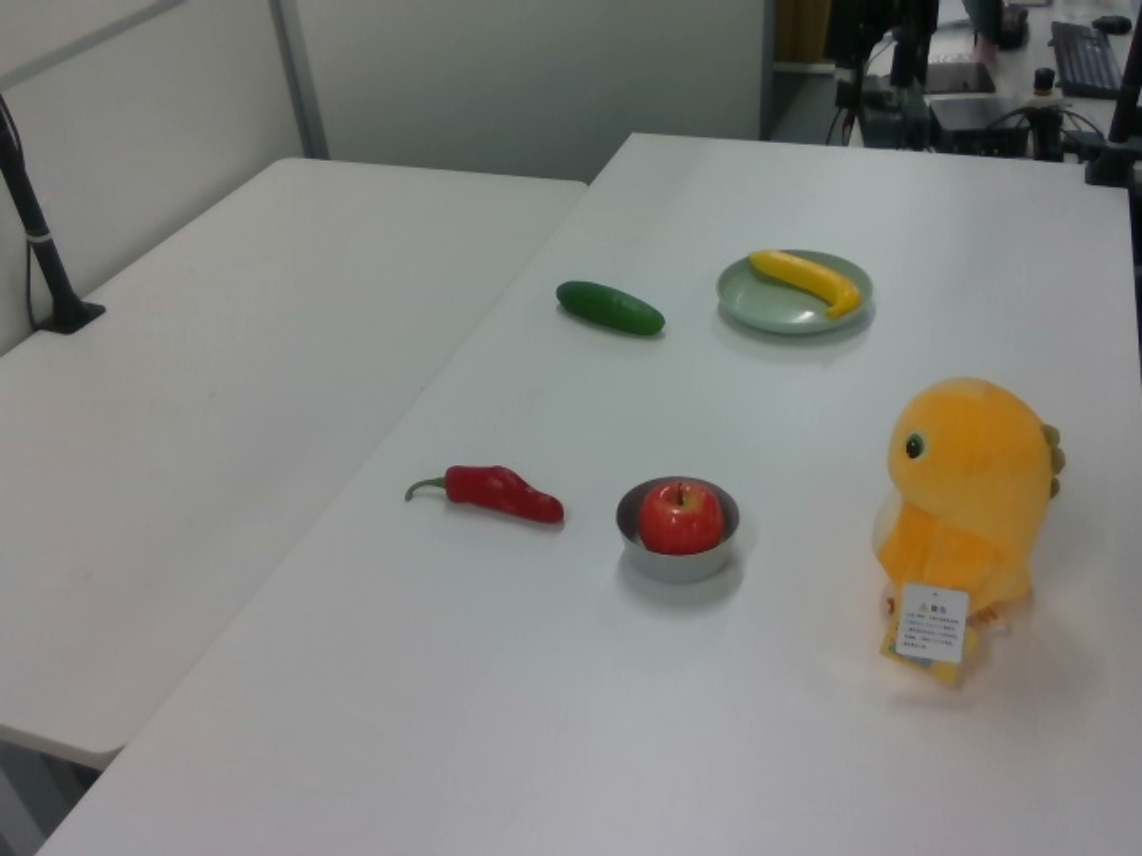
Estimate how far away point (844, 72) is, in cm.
97.4
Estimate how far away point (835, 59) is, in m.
0.956
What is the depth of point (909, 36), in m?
1.025
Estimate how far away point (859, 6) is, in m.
0.931
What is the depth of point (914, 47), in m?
1.031
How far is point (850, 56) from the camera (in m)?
0.950
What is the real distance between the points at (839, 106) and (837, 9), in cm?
9.0
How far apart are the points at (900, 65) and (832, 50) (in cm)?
11.9
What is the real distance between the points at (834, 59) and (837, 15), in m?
0.037
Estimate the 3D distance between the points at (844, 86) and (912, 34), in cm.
9.7
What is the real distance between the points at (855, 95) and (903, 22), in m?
0.084
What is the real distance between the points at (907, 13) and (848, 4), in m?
0.088
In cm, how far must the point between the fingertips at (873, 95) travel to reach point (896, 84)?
4.3
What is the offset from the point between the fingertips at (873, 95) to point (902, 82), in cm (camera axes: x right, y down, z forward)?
3.3, -1.8, 2.1
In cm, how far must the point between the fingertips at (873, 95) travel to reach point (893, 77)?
4.4
